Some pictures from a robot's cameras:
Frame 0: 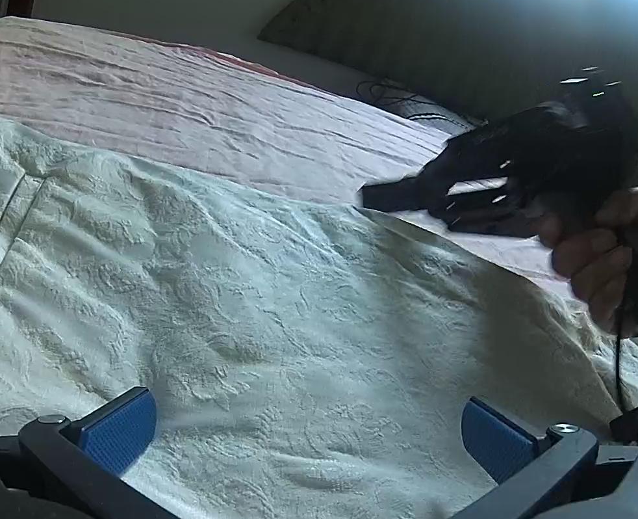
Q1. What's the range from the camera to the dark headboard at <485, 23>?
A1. roughly 134.1 cm

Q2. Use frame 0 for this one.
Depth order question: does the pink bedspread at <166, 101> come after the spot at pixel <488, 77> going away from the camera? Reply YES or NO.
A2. NO

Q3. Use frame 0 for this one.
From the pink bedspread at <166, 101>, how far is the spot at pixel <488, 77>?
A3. roughly 131.6 cm

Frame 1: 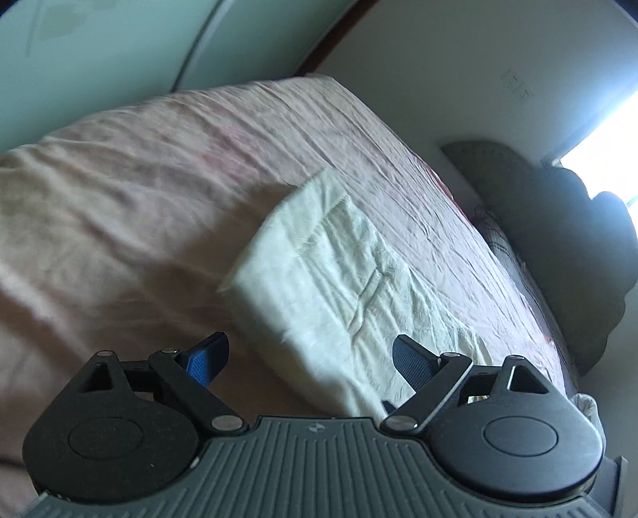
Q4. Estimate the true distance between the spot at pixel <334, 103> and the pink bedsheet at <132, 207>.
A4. roughly 44.0 cm

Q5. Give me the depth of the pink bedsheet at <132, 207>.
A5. roughly 16.0 cm

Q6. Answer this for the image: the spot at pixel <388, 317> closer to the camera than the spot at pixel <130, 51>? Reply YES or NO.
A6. YES

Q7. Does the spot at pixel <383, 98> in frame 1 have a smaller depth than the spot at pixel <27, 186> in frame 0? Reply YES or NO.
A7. NO

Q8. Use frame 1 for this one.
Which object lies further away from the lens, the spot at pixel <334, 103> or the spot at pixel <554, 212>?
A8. the spot at pixel <554, 212>

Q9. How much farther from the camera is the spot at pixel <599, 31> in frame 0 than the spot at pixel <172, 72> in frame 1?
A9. 80.5 cm

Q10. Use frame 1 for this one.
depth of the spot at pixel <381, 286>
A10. roughly 26.9 cm

